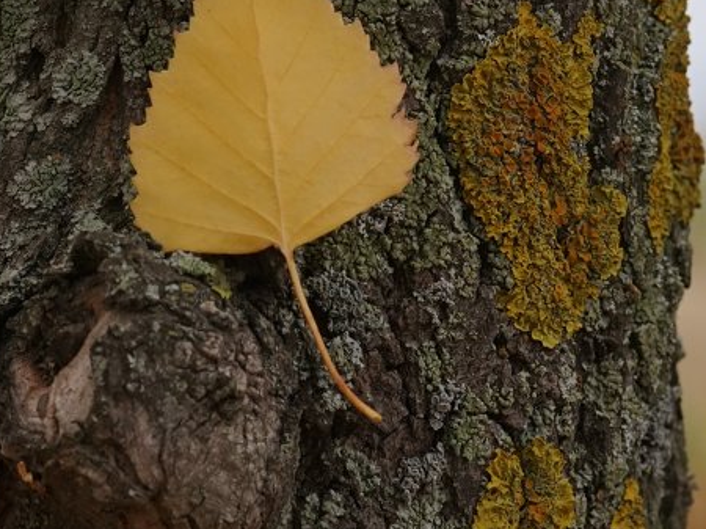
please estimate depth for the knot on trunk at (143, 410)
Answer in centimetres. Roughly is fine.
about 39 centimetres
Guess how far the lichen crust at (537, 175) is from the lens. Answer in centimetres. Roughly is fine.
about 44 centimetres
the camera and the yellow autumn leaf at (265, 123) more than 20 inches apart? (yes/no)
no
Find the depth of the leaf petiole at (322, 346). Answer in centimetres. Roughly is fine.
about 41 centimetres
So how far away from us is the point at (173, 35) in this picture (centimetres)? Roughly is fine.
about 43 centimetres
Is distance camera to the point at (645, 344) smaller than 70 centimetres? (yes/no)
yes
